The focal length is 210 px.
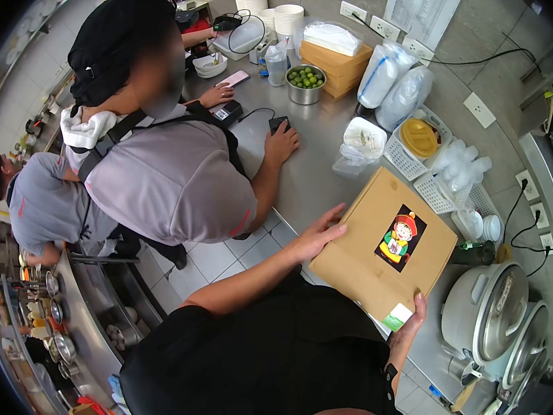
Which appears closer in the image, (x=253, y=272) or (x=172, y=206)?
(x=172, y=206)

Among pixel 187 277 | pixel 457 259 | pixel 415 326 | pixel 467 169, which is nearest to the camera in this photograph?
pixel 415 326

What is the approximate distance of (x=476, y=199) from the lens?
0.63 metres

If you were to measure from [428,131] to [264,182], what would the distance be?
595 millimetres

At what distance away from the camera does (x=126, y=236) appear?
1518mm

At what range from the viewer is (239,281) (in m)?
0.40

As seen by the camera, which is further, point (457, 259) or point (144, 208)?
point (457, 259)

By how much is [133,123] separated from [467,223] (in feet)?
3.31

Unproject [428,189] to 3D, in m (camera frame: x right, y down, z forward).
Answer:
(0.537, -0.066, 0.613)

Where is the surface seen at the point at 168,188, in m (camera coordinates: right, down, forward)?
(-0.164, -0.029, 0.291)

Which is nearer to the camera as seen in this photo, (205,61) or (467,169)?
(467,169)

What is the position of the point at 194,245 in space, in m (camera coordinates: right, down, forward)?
(-0.672, 0.309, 1.636)

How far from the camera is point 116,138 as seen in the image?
0.25 metres

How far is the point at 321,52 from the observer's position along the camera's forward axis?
0.63m

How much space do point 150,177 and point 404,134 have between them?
0.69 m

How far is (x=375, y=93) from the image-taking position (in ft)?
1.98

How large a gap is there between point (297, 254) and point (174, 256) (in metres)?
1.36

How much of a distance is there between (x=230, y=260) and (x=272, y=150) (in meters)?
1.12

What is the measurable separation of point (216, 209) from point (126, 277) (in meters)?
1.66

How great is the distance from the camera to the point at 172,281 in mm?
1555

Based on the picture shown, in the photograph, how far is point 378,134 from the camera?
0.69m

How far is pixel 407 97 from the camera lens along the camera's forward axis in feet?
1.60

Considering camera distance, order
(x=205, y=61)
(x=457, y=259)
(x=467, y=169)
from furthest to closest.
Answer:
(x=205, y=61) → (x=457, y=259) → (x=467, y=169)
